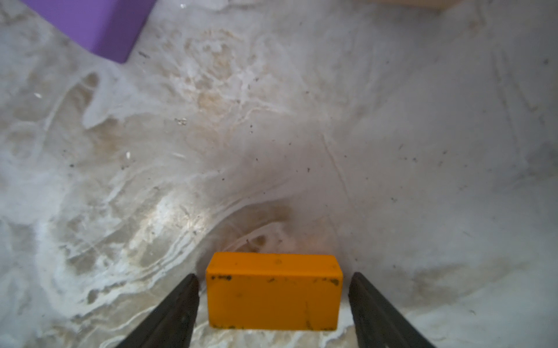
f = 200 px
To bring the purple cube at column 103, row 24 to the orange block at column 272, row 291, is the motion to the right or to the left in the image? Right
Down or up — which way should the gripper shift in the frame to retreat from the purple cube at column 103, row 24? Down
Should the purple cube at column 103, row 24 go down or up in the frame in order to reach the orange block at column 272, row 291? Down
